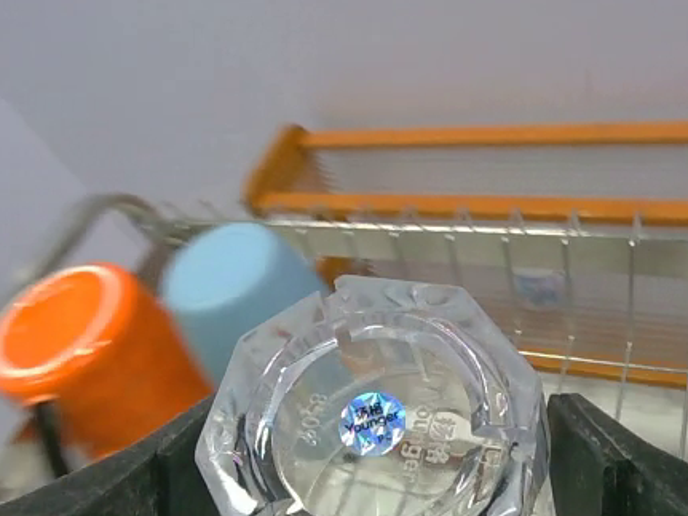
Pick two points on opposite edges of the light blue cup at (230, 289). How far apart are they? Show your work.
Physical size: about 5.9 cm
Edges: (182, 331), (285, 242)
Size in the image = sqrt((285 - 182)^2 + (331 - 242)^2) = 136 px
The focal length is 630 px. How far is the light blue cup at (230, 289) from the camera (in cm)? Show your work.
Depth = focal length * physical size / size in the image = 630 * 5.9 / 136 = 27.3 cm
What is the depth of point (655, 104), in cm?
46.7
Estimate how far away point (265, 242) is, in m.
0.275
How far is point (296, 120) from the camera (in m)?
0.600
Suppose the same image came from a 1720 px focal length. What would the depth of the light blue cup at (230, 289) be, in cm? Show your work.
Depth = focal length * physical size / size in the image = 1720 * 5.9 / 136 = 74.6 cm
